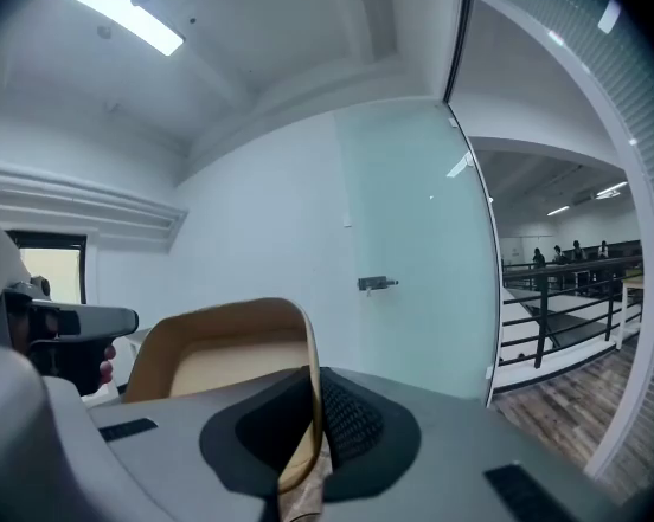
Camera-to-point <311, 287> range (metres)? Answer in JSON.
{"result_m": 1.42}
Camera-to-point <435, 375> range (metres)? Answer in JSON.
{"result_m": 1.02}
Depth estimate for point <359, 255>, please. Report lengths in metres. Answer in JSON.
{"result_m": 1.23}
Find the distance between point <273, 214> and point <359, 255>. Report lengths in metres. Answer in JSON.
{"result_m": 0.87}
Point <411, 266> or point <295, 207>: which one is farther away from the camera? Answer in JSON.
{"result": "point <295, 207>"}
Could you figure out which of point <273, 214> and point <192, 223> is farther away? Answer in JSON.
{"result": "point <192, 223>"}
